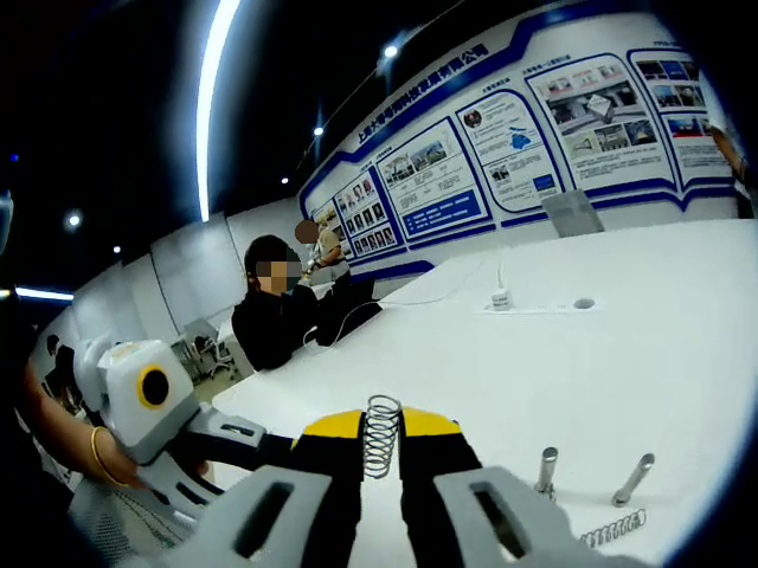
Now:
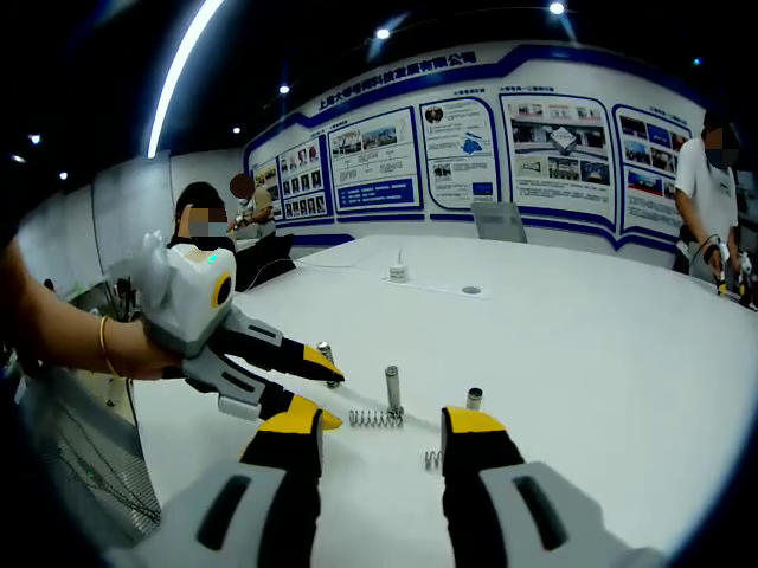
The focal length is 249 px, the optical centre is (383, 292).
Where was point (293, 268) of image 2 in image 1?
[378, 310]
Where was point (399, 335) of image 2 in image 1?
[527, 381]
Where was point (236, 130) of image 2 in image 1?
[284, 181]
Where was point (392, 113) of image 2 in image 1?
[432, 127]
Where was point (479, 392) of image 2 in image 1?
[650, 458]
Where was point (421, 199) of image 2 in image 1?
[487, 208]
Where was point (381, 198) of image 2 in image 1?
[448, 216]
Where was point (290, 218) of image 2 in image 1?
[362, 255]
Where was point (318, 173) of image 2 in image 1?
[378, 205]
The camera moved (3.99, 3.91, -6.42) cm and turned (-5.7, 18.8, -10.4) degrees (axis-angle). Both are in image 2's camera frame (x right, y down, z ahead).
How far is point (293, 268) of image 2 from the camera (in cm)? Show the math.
In image 1: (378, 310)
Lens distortion: small
Without the rotation = (378, 310) rotated by (5.7, -18.8, 10.4) degrees = (292, 276)
Disparity in y = 276 - 268 = 8 px, too small to triangulate
Depth ≈ 81.3 cm
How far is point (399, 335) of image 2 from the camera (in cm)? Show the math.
In image 1: (527, 381)
Lens distortion: too large to triangulate
Depth ≈ 36.9 cm
